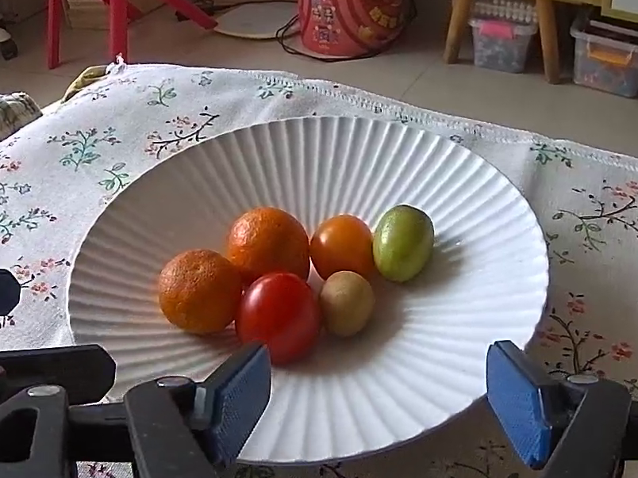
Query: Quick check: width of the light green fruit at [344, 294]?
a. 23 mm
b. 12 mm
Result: a
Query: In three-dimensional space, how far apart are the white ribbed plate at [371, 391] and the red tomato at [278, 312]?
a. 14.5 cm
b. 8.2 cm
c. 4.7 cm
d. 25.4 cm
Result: c
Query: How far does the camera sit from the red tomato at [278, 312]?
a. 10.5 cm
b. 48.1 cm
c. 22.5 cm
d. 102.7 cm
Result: c
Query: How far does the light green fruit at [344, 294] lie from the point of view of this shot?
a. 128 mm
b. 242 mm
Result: b
